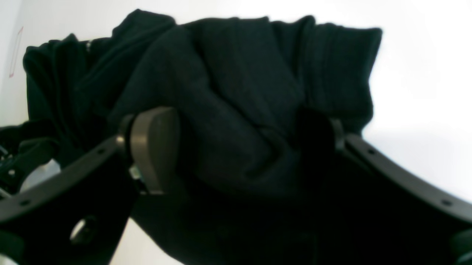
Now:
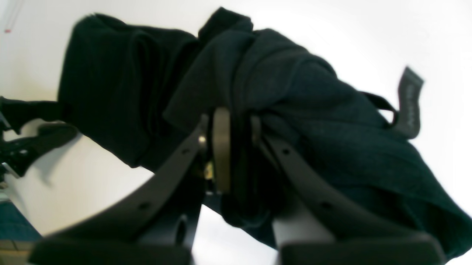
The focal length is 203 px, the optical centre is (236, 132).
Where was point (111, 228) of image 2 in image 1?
on the gripper
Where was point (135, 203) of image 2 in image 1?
on the gripper
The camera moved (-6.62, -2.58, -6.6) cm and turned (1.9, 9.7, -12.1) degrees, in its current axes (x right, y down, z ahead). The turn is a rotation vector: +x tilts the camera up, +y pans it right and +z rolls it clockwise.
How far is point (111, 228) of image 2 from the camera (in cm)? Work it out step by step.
In image 1: it moves with the camera, so can't triangulate
Estimated depth ≈ 4.8 cm
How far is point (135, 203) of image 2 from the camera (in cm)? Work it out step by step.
In image 1: it moves with the camera, so can't triangulate
Estimated depth ≈ 5.7 cm
